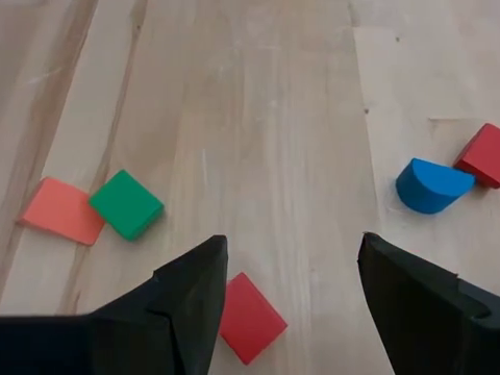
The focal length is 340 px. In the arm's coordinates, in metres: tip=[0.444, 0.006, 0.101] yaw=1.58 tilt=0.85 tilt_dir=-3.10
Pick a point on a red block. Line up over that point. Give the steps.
Red block: at (248, 317)
Where the gripper would land: (291, 303)
Gap right in the picture: about -0.023 m
Gap up in the picture: about -0.010 m
Picture right, in the arm's axes = (cos(yaw), sin(yaw)) = (cos(1.58), sin(1.58)) = (-0.009, 1.000)
Picture up, in the arm's axes = (-sin(yaw), cos(yaw)) = (-1.000, -0.009)
Move = gap right * picture right + gap up * picture up = -0.023 * (-0.009, 1.000) + (-0.010) * (-1.000, -0.009) = (0.010, -0.023) m
Target = tip + move = (0.444, 0.006) + (0.010, -0.023) = (0.454, -0.017) m
Length of the move = sqrt(0.010^2 + (-0.023)^2) = 0.025 m
Lined up already (within 0.02 m)? 0.025 >= 0.02, so no
